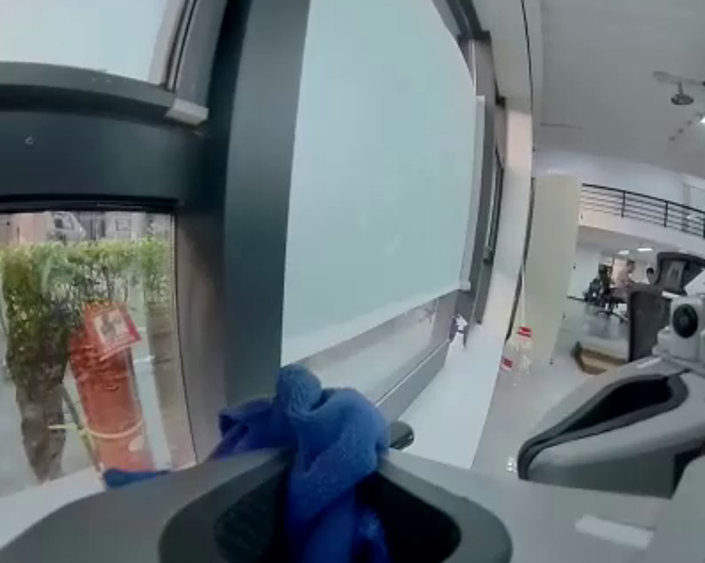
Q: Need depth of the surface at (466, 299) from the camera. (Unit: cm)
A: 171.0 cm.
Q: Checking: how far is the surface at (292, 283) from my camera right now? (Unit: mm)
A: 456 mm.
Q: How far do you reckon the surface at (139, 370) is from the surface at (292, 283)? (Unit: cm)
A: 27.3 cm.
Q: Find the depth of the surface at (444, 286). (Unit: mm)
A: 1353 mm.
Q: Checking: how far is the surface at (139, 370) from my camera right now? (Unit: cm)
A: 26.7 cm.
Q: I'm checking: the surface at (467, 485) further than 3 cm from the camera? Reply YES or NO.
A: YES.
